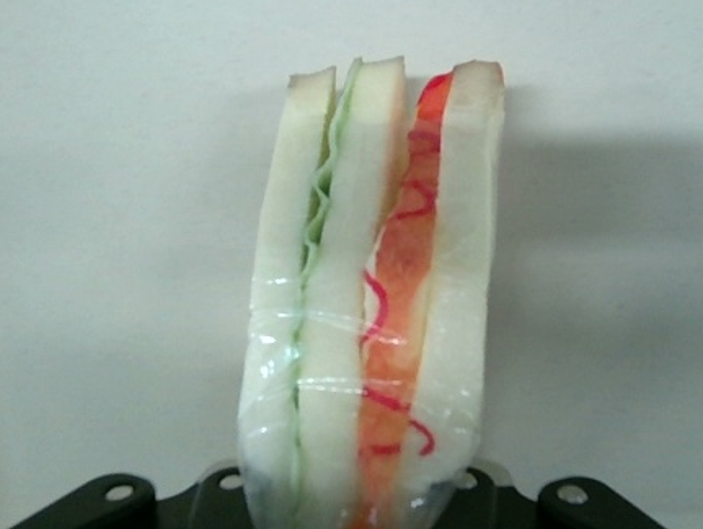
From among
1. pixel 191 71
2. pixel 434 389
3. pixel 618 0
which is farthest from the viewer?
pixel 191 71

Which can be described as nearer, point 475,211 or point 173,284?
point 475,211

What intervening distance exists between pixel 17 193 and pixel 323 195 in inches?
5.07

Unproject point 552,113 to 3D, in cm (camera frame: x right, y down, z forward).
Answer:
(5.8, -4.3, 17.5)

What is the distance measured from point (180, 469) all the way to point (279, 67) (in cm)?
14.3

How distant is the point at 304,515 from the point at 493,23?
133 mm

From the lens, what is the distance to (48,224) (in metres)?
0.210

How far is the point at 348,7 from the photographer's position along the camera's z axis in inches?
6.88

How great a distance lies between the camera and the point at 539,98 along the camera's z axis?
0.174m

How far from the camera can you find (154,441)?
23.1 cm

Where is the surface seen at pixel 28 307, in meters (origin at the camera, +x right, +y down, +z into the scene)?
(-0.106, 0.014, 0.221)

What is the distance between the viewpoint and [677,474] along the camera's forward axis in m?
0.205

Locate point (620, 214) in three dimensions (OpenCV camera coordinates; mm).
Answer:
(80, -15, 181)

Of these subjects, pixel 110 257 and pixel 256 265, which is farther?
pixel 110 257

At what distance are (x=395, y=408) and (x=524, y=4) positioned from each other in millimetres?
119

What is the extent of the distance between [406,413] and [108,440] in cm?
15.9

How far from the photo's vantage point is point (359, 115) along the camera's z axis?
0.430 feet

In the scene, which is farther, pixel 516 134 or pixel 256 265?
pixel 516 134

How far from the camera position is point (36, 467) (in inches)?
9.53

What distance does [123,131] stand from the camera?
0.646ft

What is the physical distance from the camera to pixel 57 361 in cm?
22.6

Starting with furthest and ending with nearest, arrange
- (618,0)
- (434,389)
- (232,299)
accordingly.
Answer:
1. (232,299)
2. (618,0)
3. (434,389)

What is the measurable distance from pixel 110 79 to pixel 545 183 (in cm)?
13.3
